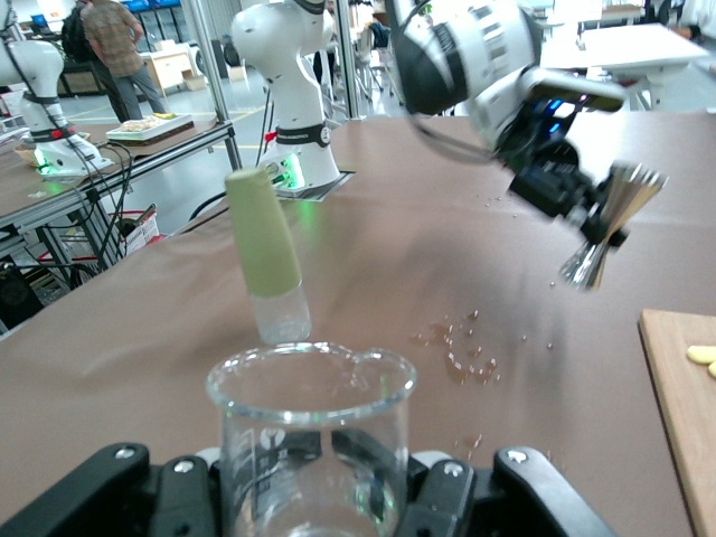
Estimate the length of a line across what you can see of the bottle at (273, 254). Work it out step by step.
Real span: about 6.7 cm
Endpoints: (241, 263), (295, 249)
Span in the image = sqrt((295 - 241)^2 + (263 - 249)^2) = 56 px
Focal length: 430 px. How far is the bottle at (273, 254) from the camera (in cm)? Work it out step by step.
Distance = focal length * real span / span in the image = 430 * 6.7 / 56 = 51.4 cm
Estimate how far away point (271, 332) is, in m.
0.565
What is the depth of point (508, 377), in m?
0.490
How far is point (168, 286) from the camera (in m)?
0.742
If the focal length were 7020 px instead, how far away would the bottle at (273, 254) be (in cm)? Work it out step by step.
Distance = focal length * real span / span in the image = 7020 * 6.7 / 56 = 839.9 cm
